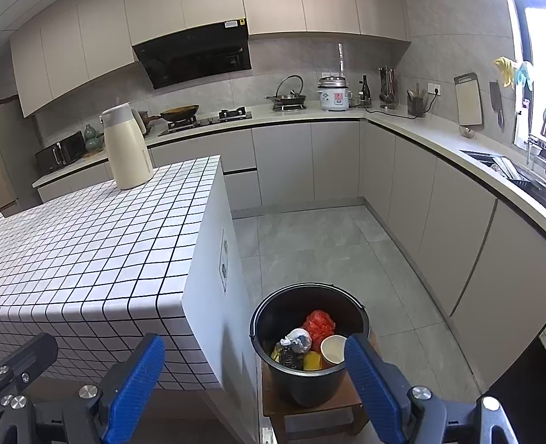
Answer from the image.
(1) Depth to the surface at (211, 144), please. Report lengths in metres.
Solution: It's about 1.896 metres away.
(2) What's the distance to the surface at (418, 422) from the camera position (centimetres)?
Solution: Its depth is about 5.8 centimetres.
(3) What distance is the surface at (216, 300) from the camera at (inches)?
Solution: 21.0 inches from the camera.
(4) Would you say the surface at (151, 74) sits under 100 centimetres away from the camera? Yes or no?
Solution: no
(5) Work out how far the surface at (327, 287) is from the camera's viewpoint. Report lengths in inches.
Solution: Its depth is about 23.0 inches.
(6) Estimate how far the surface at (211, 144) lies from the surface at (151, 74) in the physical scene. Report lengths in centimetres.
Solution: That's roughly 92.2 centimetres.
